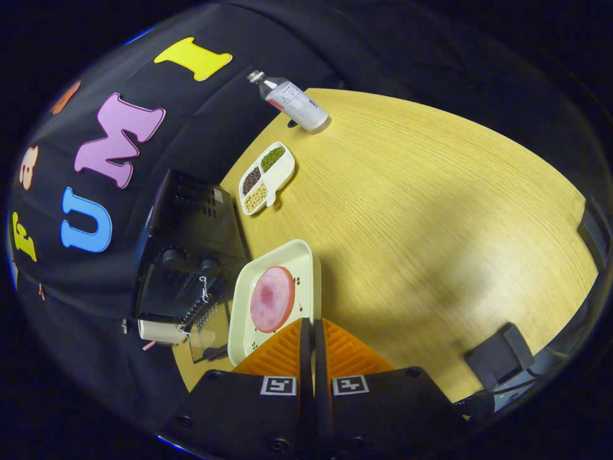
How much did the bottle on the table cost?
I can't tell its price from a photo.
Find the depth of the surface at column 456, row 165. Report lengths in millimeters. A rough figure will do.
185mm
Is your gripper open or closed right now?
It looks closed.
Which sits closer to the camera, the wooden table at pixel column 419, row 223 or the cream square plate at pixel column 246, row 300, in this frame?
the wooden table
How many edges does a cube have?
A cube has twelve edges.
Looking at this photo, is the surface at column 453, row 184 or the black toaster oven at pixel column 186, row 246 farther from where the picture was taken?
the black toaster oven at pixel column 186, row 246
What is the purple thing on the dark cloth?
It's a big purple cutout of the letter M.
